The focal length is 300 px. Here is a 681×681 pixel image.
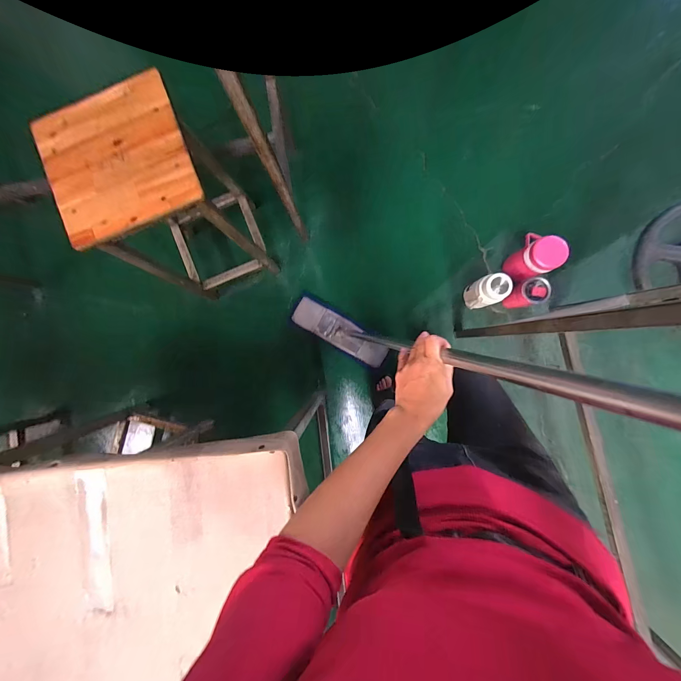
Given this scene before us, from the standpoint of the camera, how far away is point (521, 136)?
1.536m

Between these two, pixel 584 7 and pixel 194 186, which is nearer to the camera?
pixel 194 186

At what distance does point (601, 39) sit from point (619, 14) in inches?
3.09

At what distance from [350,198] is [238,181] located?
440mm

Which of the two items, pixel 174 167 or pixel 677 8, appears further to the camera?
pixel 677 8

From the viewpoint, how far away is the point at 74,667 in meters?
0.442

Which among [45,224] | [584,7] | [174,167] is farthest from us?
[584,7]

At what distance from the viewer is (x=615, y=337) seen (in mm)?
1208

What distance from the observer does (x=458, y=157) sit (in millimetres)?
1604

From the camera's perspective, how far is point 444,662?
0.158 meters

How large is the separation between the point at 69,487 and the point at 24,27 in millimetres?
1643

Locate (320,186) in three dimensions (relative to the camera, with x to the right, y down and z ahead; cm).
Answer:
(-8.0, -62.0, 122.1)

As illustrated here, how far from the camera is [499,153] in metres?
1.593

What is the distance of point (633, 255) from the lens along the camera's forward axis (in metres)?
1.161

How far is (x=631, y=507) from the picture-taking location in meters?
1.245

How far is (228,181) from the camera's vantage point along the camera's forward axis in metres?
1.021

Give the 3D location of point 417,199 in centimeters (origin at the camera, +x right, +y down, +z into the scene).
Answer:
(31.1, -56.8, 122.4)

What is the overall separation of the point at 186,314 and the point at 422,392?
1236 millimetres

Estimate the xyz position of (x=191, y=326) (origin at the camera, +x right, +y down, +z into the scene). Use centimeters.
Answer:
(-66.7, -6.1, 135.5)

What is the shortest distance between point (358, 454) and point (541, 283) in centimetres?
98.8

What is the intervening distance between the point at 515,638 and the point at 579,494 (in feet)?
4.308

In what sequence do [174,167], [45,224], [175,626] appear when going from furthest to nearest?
[45,224] > [174,167] > [175,626]

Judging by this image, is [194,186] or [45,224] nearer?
[194,186]
